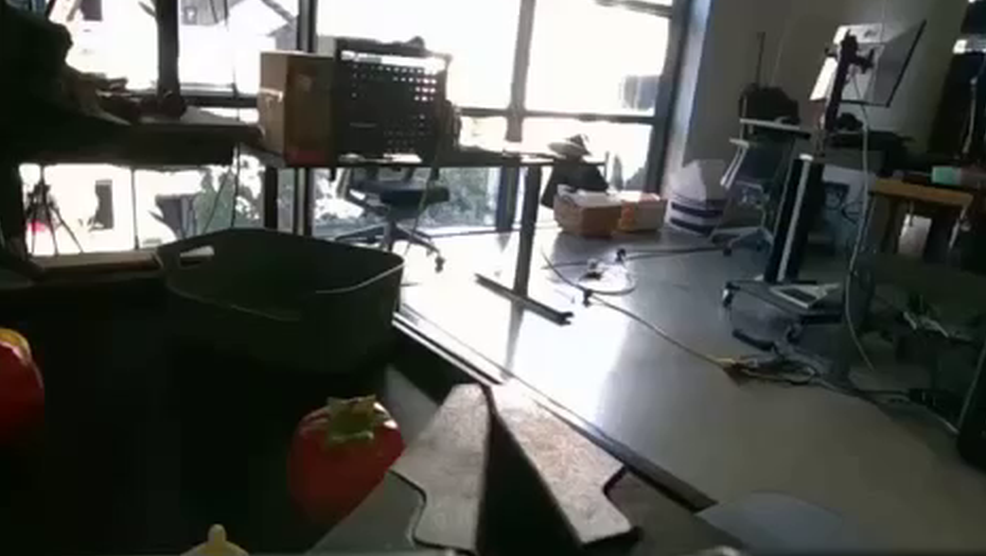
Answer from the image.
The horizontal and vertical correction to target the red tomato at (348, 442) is 53 mm left and 140 mm down.
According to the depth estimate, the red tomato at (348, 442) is 358 mm from the camera.
